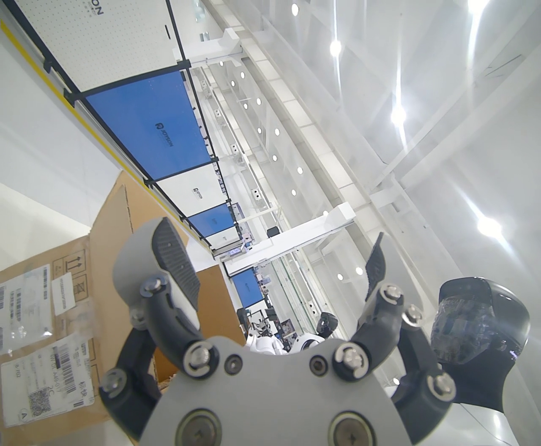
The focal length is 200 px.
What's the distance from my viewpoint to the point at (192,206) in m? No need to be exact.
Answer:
4.0
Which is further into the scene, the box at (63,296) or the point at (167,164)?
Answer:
point at (167,164)
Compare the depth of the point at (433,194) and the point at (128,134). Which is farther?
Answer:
point at (433,194)
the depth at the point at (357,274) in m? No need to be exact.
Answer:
6.9
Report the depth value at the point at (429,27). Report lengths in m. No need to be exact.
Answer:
3.2
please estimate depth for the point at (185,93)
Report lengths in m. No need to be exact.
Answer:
2.2
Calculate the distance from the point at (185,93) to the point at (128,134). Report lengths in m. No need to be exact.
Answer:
0.9
